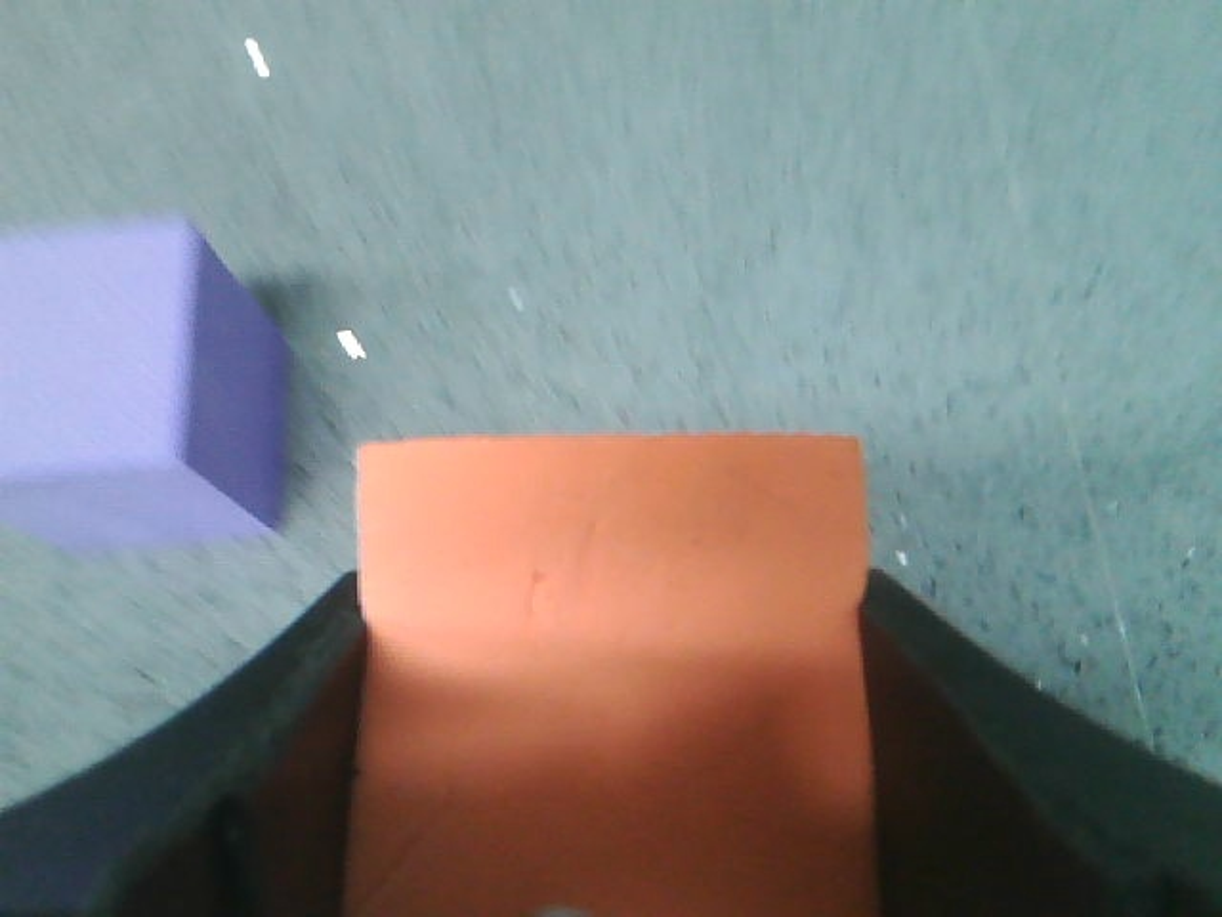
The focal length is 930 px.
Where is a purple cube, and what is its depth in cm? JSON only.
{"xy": [142, 362], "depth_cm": 21.6}
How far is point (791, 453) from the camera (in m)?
0.11
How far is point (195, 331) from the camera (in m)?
0.22
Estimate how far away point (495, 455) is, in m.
0.10
